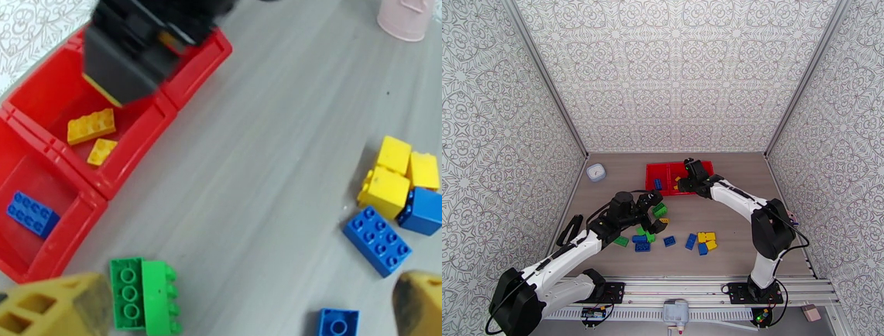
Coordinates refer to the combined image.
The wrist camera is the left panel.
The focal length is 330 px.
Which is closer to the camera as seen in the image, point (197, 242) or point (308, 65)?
point (197, 242)

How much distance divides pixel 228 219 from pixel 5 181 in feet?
0.944

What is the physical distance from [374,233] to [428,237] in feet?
0.246

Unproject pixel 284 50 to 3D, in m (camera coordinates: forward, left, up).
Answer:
(0.429, -0.090, 0.165)

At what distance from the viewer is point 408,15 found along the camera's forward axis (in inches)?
15.73

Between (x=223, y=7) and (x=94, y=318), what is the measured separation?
17.1 cm

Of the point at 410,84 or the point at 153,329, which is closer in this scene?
the point at 153,329

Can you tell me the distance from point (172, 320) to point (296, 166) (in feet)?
0.640

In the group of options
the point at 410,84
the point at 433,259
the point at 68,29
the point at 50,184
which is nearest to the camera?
the point at 433,259

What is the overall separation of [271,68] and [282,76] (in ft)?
0.072

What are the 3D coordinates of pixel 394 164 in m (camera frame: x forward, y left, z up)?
(0.282, -0.168, 0.001)

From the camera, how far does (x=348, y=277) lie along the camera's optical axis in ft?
0.866

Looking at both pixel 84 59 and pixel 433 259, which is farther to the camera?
pixel 433 259

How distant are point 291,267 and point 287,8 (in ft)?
1.380

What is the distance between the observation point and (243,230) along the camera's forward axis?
0.298m

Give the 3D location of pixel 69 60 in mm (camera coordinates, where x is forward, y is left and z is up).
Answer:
(365, 198, 132)

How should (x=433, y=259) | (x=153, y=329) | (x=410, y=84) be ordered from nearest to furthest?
1. (x=153, y=329)
2. (x=433, y=259)
3. (x=410, y=84)

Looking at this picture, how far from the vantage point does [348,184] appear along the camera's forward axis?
1.028 feet

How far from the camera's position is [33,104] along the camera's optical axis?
343 millimetres

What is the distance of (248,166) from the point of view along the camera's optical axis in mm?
334

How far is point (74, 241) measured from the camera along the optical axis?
0.882 ft

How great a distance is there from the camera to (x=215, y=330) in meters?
0.250

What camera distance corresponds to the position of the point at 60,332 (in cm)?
6.6
